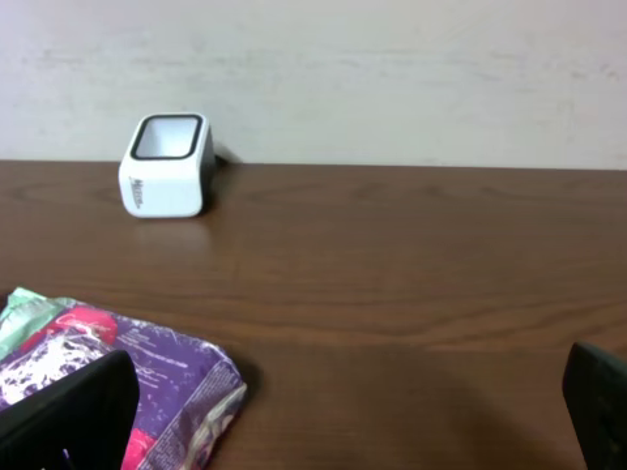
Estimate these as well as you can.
How far do I shift left or right to line up with the purple packet at column 192, row 387? Tell me briefly. 0.079 meters left, more or less.
Along the approach direction, how far is the purple packet at column 192, row 387 past the fingertips? Tell me briefly. Estimated 0.095 meters.
